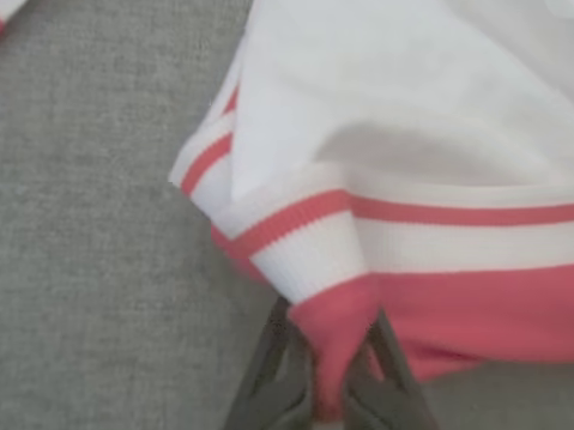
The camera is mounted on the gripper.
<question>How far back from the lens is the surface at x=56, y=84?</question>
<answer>5.4 inches</answer>
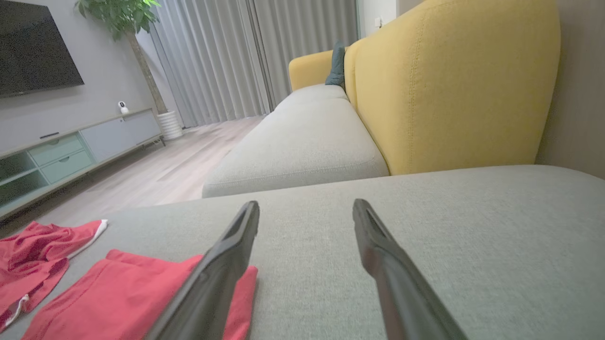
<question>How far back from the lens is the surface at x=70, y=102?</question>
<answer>87.3 inches</answer>
